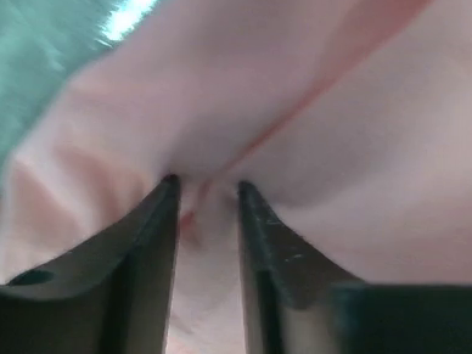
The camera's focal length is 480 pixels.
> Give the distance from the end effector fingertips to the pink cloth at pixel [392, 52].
0.07 m.
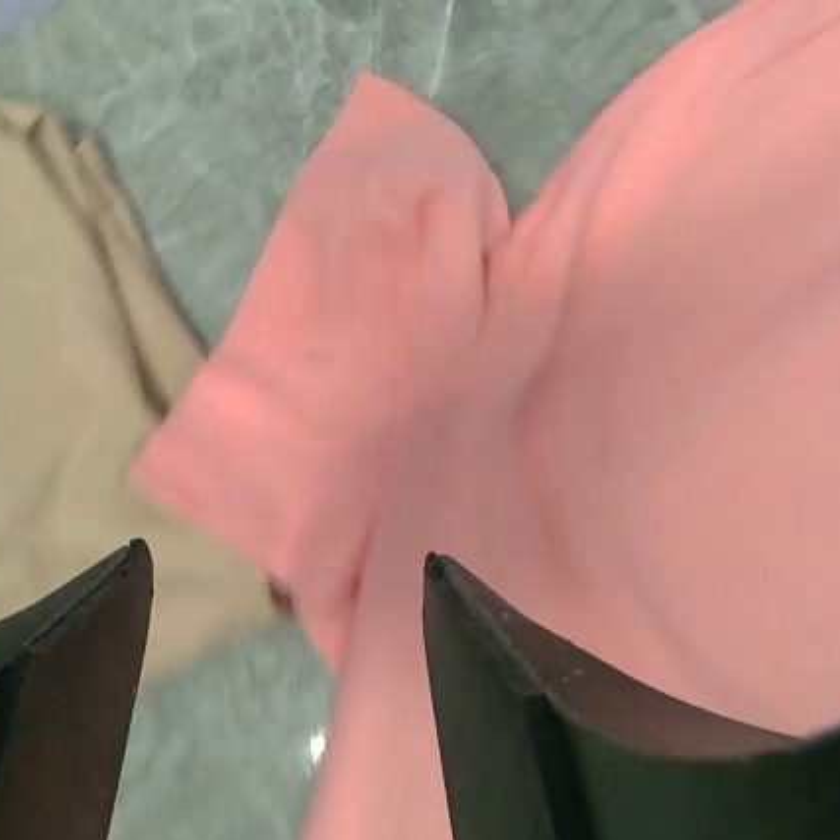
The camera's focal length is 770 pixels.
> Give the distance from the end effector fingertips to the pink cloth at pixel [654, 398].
0.19 m.
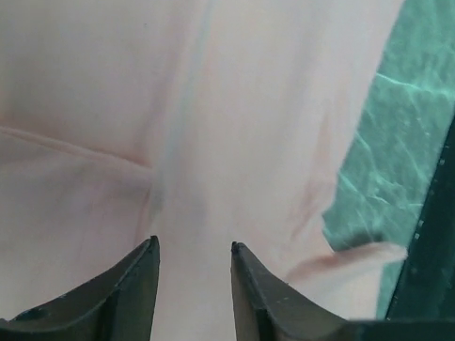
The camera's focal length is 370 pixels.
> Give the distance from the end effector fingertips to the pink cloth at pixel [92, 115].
0.08 m.
